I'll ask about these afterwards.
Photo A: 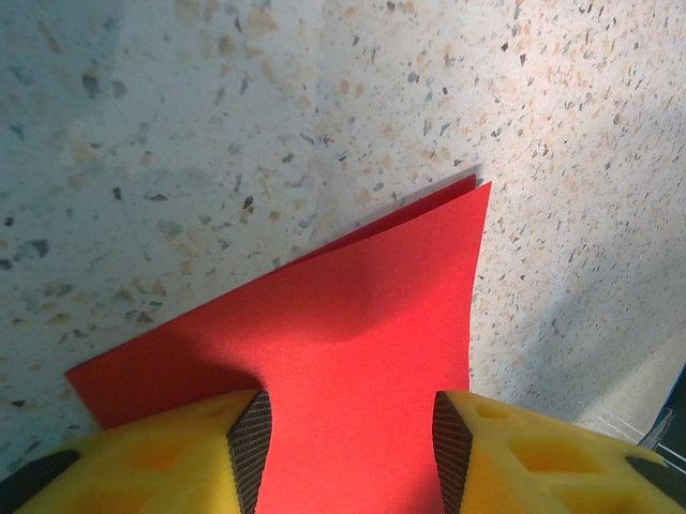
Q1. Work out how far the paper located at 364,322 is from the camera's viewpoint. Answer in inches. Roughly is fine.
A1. roughly 4 inches

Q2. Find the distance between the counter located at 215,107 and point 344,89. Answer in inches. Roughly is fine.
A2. roughly 1 inch

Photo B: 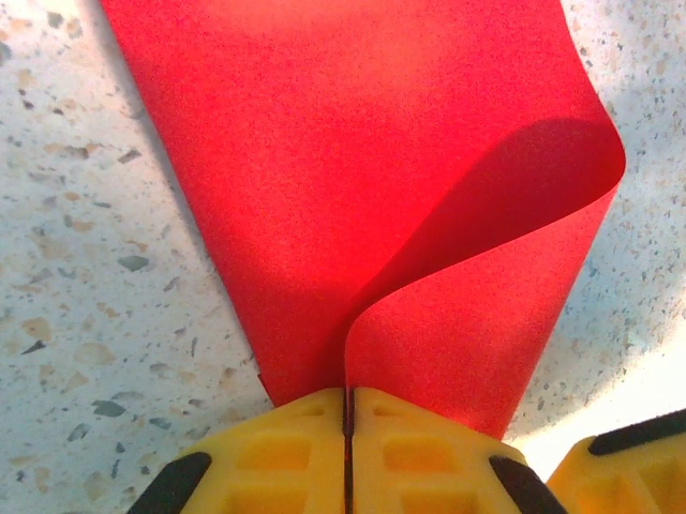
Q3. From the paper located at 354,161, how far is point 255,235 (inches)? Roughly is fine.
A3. roughly 1 inch

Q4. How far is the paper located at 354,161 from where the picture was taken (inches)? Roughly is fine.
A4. roughly 3 inches

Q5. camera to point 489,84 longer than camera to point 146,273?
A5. yes

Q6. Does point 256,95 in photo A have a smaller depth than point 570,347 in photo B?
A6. yes

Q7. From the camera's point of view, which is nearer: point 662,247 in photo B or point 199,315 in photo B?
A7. point 199,315 in photo B

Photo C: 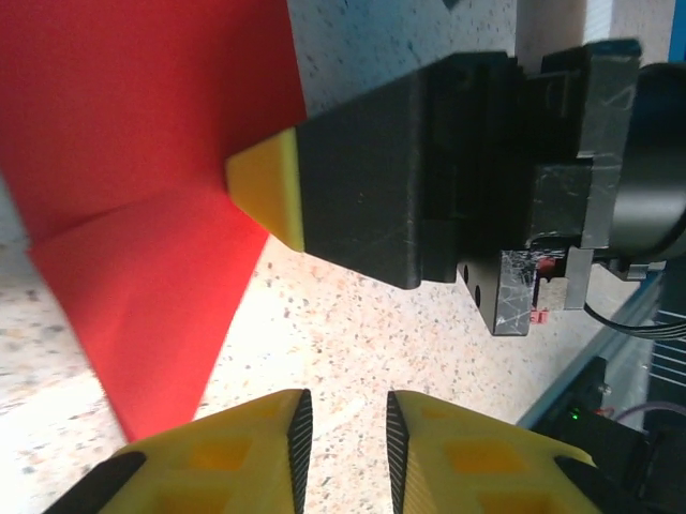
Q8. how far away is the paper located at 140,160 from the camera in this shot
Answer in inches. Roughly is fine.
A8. roughly 5 inches

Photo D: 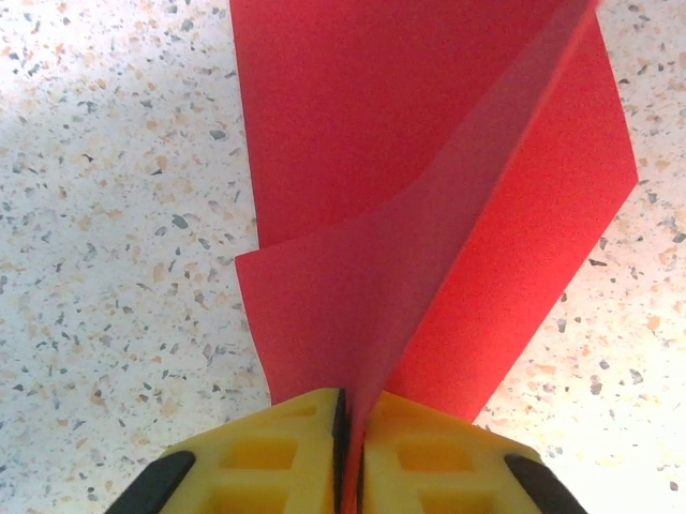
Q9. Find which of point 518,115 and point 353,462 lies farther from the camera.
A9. point 518,115

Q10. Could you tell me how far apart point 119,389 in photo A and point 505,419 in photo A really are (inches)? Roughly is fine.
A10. roughly 3 inches

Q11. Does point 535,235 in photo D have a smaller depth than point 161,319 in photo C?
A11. yes

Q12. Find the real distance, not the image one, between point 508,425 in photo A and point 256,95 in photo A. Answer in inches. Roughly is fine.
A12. roughly 3 inches

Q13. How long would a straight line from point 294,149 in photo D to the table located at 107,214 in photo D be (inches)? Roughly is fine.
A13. roughly 2 inches

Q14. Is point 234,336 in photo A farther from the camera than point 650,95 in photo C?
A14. no

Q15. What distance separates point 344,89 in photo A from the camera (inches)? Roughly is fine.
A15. roughly 3 inches

